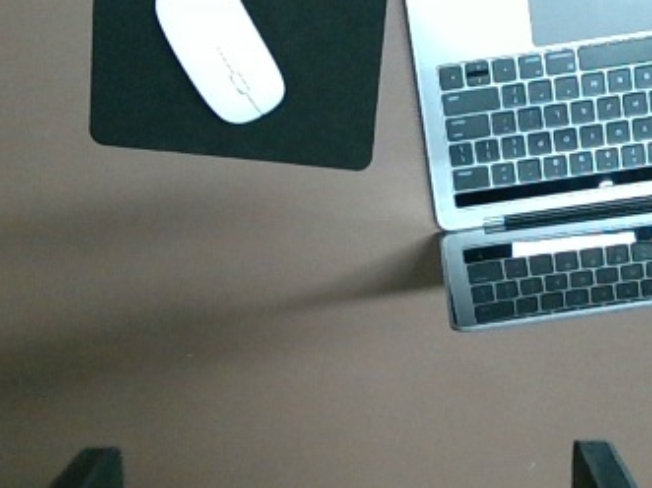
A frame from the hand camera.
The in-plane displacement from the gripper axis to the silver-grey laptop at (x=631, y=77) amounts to 17.2 cm to the right and 9.7 cm up.
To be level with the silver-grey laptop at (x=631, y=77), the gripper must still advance 38.3 cm.
